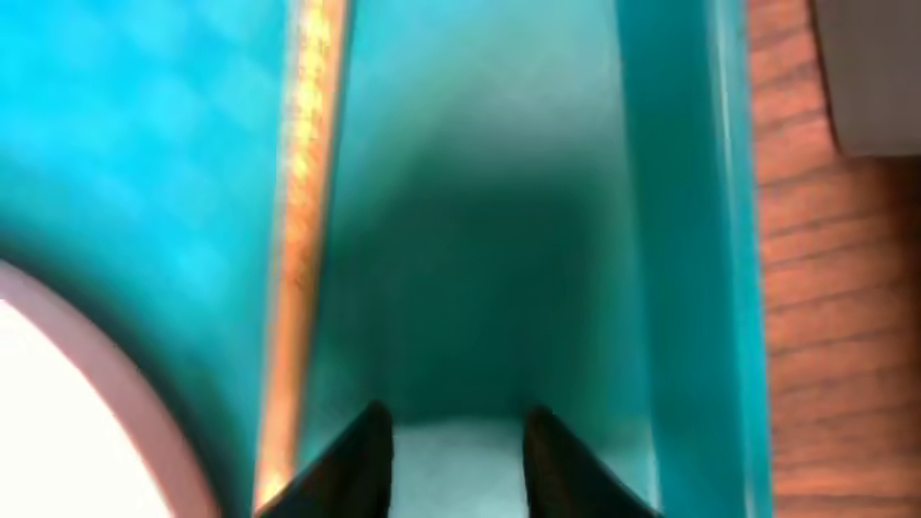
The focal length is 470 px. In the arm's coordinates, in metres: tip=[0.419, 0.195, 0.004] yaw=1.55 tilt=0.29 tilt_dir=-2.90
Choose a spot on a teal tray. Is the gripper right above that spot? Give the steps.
Teal tray: pixel (541, 264)
Where the gripper would land: (458, 408)
Error right in the picture ≈ 0.017 m
Error up in the picture ≈ 0.032 m
Picture right, in the arm's axes = (cos(yaw), sin(yaw)) = (cos(1.55), sin(1.55)) = (0.021, 1.000)
Picture up, in the arm's axes = (-sin(yaw), cos(yaw)) = (-1.000, 0.021)
Move = error right * picture right + error up * picture up = 0.017 * (0.021, 1.000) + 0.032 * (-1.000, 0.021) = (-0.032, 0.018) m
Target = tip + move = (0.419, 0.195) + (-0.032, 0.018) = (0.387, 0.213) m
Distance to move = sqrt((-0.032)^2 + 0.018^2) = 0.037 m
Lined up (within 0.02 m)? 0.037 >= 0.02, so no
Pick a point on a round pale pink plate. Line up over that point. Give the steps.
Round pale pink plate: pixel (97, 459)
Where the gripper would land: (458, 408)
Error right in the picture ≈ -0.085 m
Error up in the picture ≈ -0.015 m
Picture right, in the arm's axes = (cos(yaw), sin(yaw)) = (cos(1.55), sin(1.55)) = (0.021, 1.000)
Picture up, in the arm's axes = (-sin(yaw), cos(yaw)) = (-1.000, 0.021)
Move = error right * picture right + error up * picture up = -0.085 * (0.021, 1.000) + (-0.015) * (-1.000, 0.021) = (0.013, -0.085) m
Target = tip + move = (0.419, 0.195) + (0.013, -0.085) = (0.432, 0.110) m
Distance to move = sqrt(0.013^2 + (-0.085)^2) = 0.086 m
Lined up already (within 0.02 m)? 0.086 >= 0.02, so no
